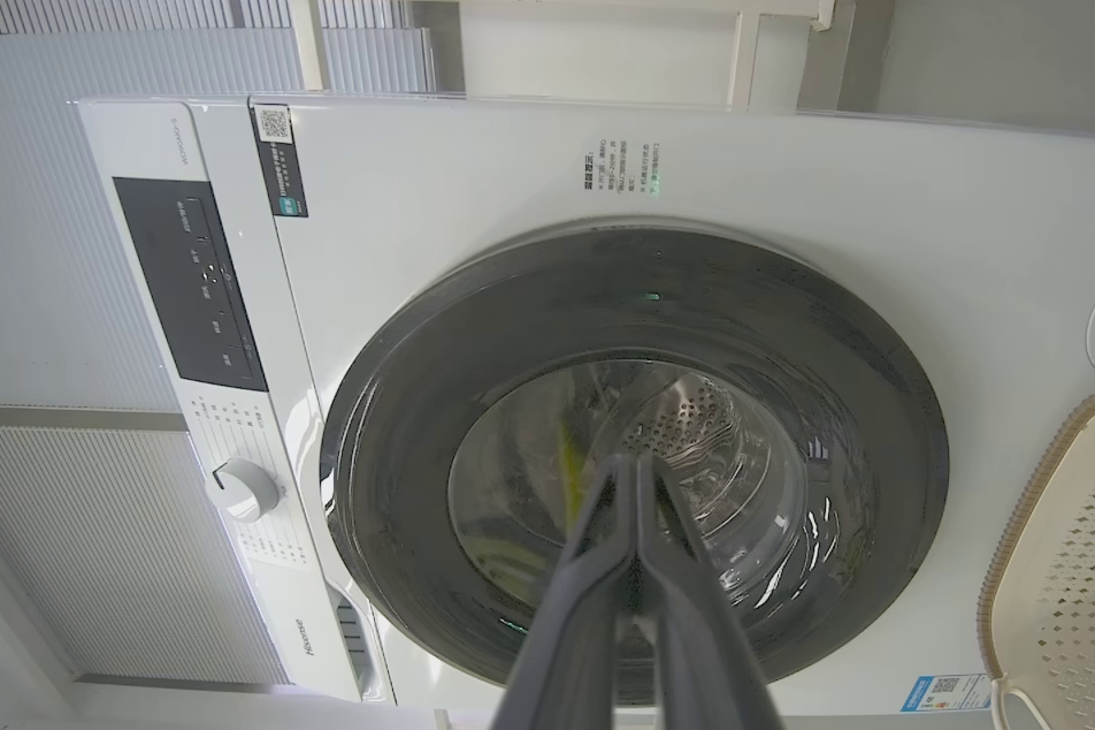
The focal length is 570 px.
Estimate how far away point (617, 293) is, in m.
0.325
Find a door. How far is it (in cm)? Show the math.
Pixel: (872, 448)
Endpoints: (322, 455), (946, 447)
Size in pixels = sqrt((946 - 322)^2 + (455 - 447)^2) = 624 px
Actual size ≈ 41.9 cm
Distance = focal length * actual size / size in pixels = 570 * 41.9 / 624 = 38.3 cm
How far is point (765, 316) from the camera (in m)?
0.331
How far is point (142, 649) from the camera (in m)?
1.913
